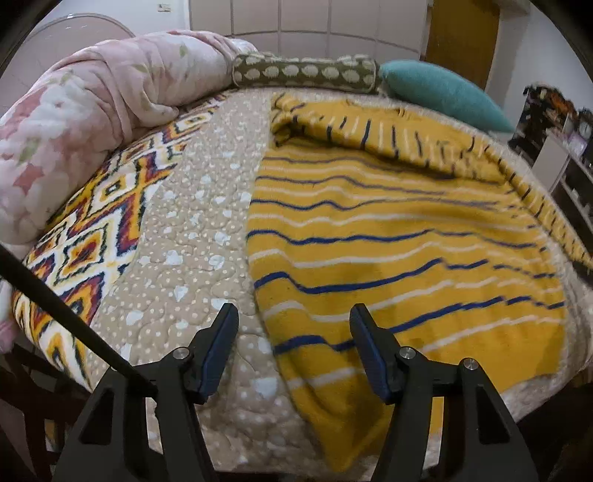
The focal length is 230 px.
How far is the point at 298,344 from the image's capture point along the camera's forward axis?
0.108 m

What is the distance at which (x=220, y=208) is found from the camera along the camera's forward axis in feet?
0.688

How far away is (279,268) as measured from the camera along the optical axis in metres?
0.142

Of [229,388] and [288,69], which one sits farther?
[288,69]

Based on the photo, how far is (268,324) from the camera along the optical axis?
122mm

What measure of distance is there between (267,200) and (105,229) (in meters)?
0.199

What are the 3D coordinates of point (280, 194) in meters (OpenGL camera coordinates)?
(-0.014, 0.050, -0.207)

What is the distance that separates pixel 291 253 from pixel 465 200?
0.705 feet

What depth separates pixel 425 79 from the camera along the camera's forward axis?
0.386m

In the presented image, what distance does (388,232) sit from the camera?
7.10 inches

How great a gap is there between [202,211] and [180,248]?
4.8cm

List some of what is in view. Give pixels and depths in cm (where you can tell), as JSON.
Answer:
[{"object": "teal pillow", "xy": [445, 93], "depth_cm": 39.0}, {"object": "patterned blanket", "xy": [93, 237]}, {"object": "yellow sweater", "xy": [389, 237], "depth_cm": 17.7}, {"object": "dotted bolster", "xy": [304, 72], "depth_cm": 46.4}, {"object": "pink floral blanket", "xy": [85, 108]}]

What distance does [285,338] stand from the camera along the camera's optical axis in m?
0.113

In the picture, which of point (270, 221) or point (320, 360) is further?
point (270, 221)

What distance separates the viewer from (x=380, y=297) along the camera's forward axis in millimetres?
143

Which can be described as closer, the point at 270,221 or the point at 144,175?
the point at 270,221

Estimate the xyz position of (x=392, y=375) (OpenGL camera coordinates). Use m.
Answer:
(0.035, -0.046, -0.067)

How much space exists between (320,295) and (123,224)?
0.226m
